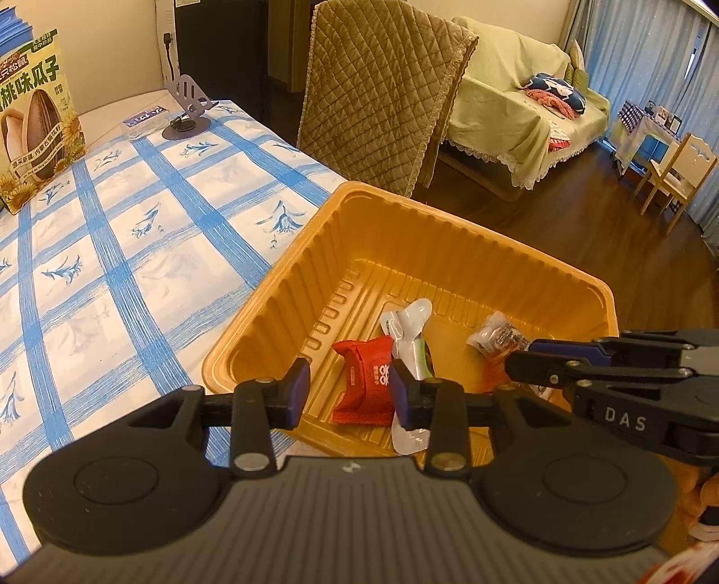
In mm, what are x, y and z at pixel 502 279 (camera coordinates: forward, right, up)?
(275, 134, 4)

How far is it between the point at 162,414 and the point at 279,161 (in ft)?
1.281

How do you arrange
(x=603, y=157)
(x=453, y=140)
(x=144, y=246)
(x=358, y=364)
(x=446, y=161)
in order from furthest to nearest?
(x=603, y=157)
(x=446, y=161)
(x=453, y=140)
(x=144, y=246)
(x=358, y=364)

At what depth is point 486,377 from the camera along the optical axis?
24.6 cm

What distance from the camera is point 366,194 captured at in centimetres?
28.3

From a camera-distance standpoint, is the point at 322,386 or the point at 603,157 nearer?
the point at 322,386

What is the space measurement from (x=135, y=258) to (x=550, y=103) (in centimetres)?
269.5

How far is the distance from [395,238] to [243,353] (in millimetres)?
170

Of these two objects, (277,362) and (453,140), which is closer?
(277,362)

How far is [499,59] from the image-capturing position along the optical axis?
163.1 cm

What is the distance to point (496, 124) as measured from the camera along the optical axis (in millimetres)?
1476

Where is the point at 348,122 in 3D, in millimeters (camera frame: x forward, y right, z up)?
(800, -4, 420)

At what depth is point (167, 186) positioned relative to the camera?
36.7 centimetres

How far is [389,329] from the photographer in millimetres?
256

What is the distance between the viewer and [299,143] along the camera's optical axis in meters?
0.939

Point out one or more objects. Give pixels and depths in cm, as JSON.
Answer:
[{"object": "tray", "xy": [250, 333], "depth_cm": 19.1}, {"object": "tabletop", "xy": [113, 268], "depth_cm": 28.1}]

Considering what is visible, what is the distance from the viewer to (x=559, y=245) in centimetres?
155.4

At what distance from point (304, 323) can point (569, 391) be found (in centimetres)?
18.5
